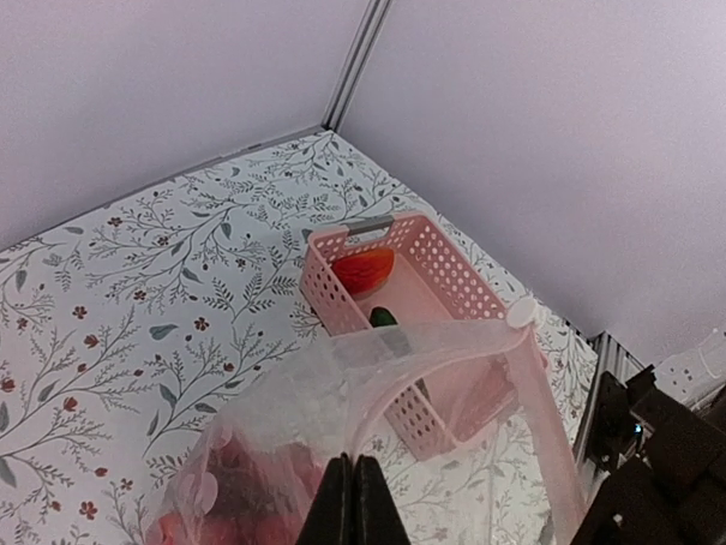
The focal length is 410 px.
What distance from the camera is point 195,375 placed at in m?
0.39

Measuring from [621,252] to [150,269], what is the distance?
758mm

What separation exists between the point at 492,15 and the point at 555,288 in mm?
527

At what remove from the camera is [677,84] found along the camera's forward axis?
471mm

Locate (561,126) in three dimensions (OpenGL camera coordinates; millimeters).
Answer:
(342, 249, -619)

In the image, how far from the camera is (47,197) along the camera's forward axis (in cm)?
40.1

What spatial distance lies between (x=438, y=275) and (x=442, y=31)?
0.45 m

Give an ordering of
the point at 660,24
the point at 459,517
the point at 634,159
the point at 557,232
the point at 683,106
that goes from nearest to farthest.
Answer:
the point at 459,517, the point at 660,24, the point at 683,106, the point at 634,159, the point at 557,232

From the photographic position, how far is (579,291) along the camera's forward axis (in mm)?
728

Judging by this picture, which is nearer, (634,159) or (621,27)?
(621,27)

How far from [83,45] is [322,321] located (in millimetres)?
426

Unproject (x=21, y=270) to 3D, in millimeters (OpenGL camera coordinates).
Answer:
(-403, 0, -366)

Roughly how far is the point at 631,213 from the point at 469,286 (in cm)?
35.2

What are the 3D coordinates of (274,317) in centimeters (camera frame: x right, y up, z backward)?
(-10.5, -5.4, -47.7)

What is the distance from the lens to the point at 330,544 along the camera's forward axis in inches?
2.40

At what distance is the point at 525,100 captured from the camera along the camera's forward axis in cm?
63.2

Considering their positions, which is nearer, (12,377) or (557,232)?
(12,377)

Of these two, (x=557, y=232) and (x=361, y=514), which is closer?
(x=361, y=514)

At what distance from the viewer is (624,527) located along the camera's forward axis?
11.3 centimetres

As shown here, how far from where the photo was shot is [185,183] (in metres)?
0.56

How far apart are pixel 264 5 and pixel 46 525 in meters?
0.67

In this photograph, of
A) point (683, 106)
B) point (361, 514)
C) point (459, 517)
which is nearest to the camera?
point (361, 514)

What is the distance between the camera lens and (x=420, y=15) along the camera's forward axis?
656 millimetres
